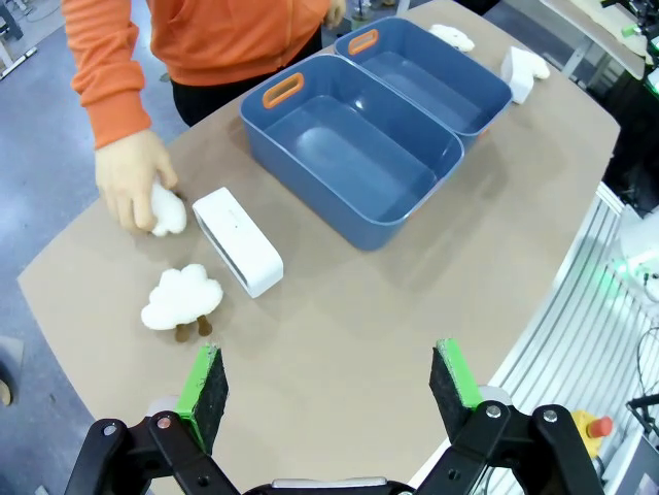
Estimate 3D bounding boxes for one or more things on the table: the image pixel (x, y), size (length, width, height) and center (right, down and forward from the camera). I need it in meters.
1. blue plastic bin: [361, 156], [0.288, 0.213, 0.094], [0.023, -0.152, 0.527] m

